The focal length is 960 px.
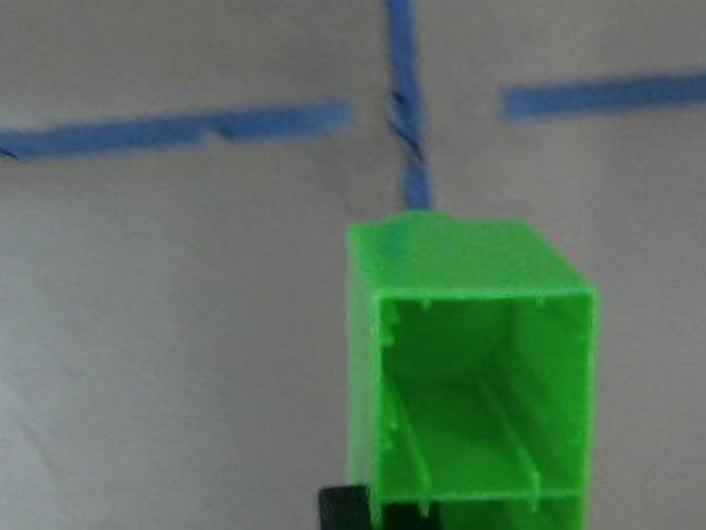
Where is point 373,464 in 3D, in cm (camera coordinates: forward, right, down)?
(14.5, 0.3, 3.0)

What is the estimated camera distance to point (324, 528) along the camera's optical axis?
0.482ft

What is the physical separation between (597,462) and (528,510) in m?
0.170

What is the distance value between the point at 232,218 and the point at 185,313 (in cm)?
3.4

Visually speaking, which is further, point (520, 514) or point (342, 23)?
point (342, 23)

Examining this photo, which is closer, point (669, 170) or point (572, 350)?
point (572, 350)

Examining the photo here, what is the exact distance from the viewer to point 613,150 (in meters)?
0.294

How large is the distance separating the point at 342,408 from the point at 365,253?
0.160 meters

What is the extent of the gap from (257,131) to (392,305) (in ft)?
0.556

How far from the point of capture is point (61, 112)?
29.5 cm

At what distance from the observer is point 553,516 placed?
0.460 ft

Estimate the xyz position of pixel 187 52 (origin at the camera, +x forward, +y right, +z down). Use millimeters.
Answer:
(292, -51, -66)

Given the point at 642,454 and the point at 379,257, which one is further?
the point at 642,454

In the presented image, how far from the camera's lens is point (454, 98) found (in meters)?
0.293

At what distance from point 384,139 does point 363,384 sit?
0.491 feet

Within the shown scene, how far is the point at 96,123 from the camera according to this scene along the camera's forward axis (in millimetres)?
296

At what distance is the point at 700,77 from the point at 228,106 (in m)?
0.144

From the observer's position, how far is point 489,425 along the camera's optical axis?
153 mm

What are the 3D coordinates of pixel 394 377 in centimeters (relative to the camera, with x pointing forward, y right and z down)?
(16.2, 0.7, 1.9)

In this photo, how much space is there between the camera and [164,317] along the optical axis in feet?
1.002

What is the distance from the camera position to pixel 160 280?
303mm
